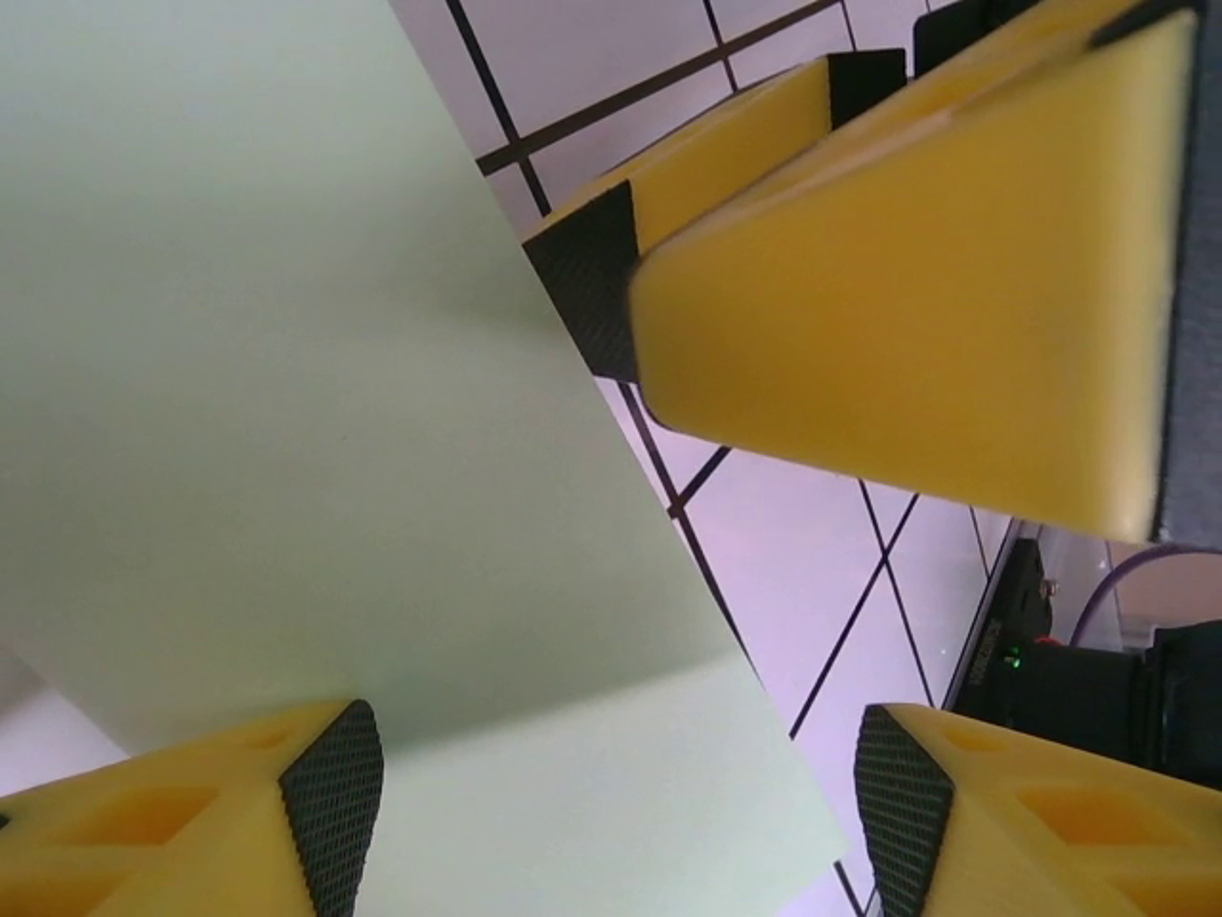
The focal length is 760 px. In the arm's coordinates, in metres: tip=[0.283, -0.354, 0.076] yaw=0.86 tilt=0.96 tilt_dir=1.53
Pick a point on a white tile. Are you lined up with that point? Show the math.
White tile: at (787, 535)
Going straight down, the gripper lands at: (346, 668)
Error right in the image: about 0.158 m
Error up in the image: about 0.022 m
Image right, in the arm's axes = (cos(yaw), sin(yaw)) = (cos(0.86), sin(0.86)) = (0.652, 0.758)
Image up, in the arm's axes = (-sin(yaw), cos(yaw)) = (-0.758, 0.652)
Move = error right * image right + error up * image up = 0.158 * (0.652, 0.758) + 0.022 * (-0.758, 0.652) = (0.086, 0.134) m
New position = tip + move = (0.283, -0.354) + (0.086, 0.134) = (0.369, -0.220) m
Distance to move = sqrt(0.086^2 + 0.134^2) = 0.159 m
Lined up (within 0.02 m)? 0.159 >= 0.02, so no
